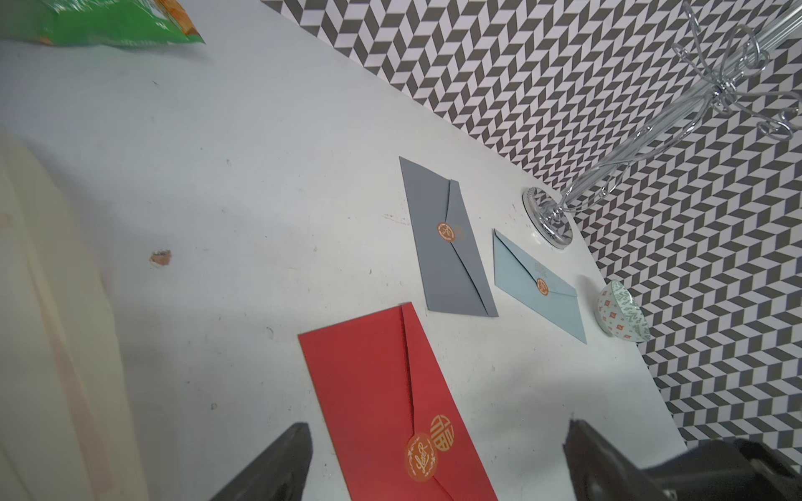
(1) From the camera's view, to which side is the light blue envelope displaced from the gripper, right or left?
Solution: right
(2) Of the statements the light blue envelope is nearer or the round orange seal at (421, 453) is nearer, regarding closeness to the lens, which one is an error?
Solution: the light blue envelope is nearer
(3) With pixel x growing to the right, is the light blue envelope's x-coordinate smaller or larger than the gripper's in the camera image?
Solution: larger
